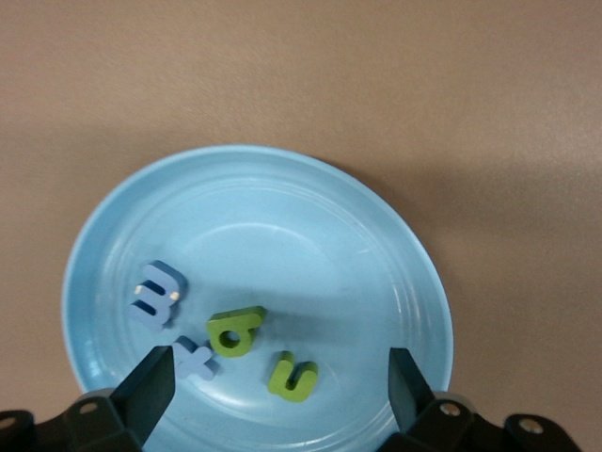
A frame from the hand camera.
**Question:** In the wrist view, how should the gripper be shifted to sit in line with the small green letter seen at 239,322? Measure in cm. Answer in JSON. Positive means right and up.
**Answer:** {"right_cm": -2.4, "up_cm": 1.0}

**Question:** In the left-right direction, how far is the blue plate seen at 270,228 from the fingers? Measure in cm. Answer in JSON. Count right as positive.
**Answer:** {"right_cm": -0.7}

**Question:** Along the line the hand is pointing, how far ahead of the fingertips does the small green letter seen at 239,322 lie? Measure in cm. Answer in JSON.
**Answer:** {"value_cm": 3.1}

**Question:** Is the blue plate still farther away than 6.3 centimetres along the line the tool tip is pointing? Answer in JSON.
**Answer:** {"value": false}

